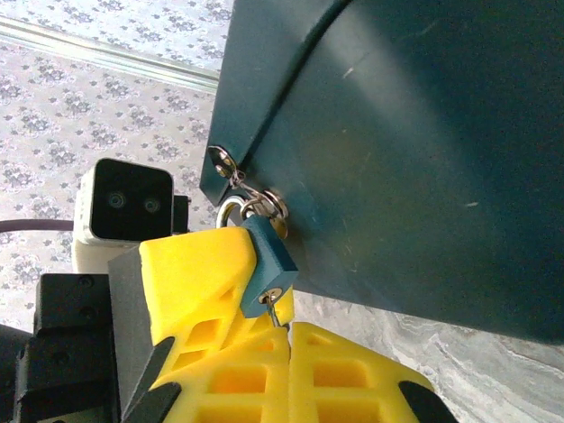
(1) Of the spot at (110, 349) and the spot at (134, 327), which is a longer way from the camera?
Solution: The spot at (110, 349)
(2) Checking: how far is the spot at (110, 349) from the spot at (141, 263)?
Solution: 1.9 inches
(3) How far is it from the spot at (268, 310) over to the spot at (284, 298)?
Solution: 0.3 inches
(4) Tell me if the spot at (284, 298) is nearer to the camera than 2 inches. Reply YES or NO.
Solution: NO
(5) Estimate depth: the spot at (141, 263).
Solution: 4.6 inches
